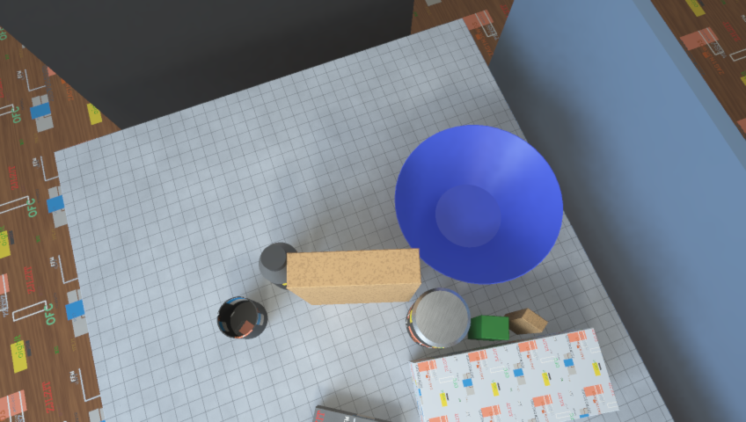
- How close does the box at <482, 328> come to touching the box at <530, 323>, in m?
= 0.011
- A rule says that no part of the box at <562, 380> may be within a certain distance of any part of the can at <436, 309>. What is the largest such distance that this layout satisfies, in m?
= 0.010
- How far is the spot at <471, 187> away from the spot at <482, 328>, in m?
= 0.222
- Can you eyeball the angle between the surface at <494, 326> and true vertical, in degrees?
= 90
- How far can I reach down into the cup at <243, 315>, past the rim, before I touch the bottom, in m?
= 0.051
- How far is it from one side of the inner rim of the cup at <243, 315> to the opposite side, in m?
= 0.049
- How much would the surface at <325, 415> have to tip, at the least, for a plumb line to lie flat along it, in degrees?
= 89
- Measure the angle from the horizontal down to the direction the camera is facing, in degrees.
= 73
